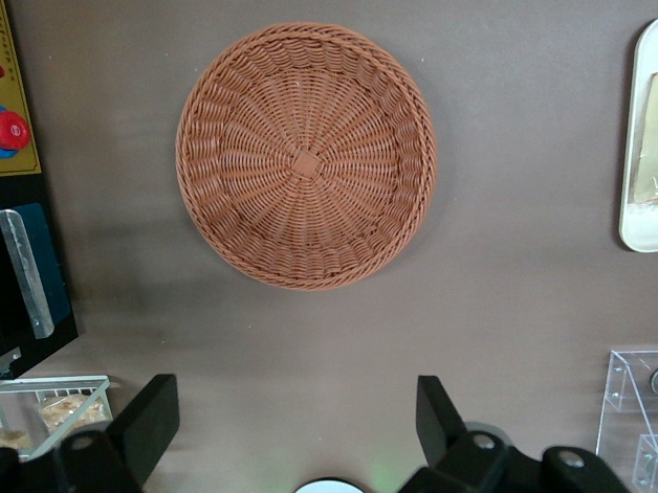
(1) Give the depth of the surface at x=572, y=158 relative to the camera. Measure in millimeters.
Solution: 481 mm
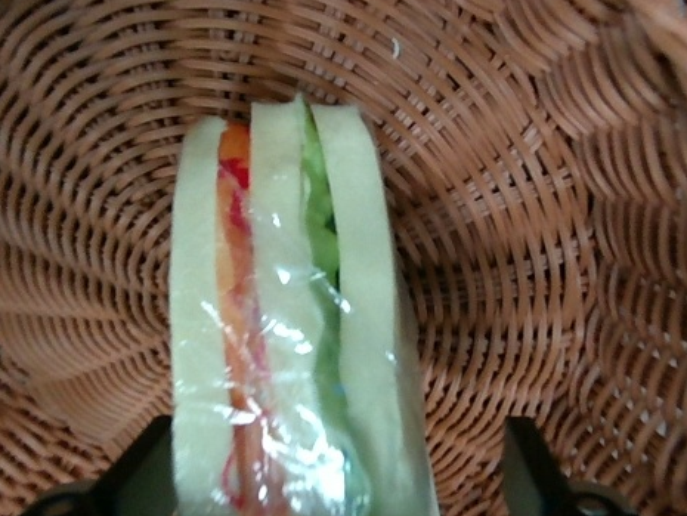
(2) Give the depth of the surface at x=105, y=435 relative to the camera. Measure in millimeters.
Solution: 237 mm
